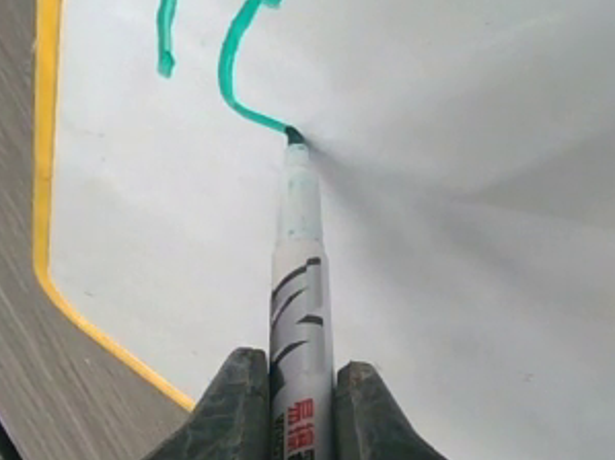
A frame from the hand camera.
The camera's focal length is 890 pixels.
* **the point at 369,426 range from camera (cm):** 11.0
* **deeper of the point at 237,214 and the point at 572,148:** point at 237,214
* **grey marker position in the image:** 297,341
